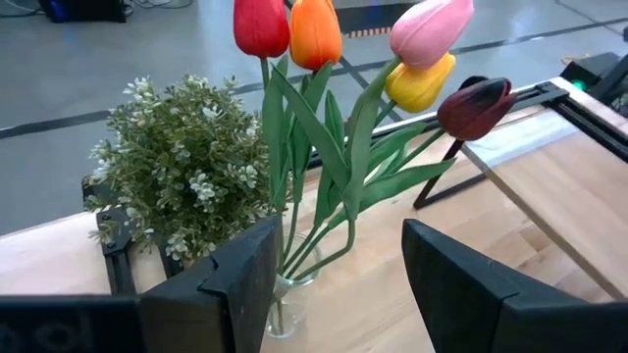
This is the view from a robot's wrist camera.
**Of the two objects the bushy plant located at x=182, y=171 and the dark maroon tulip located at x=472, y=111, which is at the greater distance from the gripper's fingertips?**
The bushy plant

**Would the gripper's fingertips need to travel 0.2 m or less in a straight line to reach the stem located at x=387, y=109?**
Yes

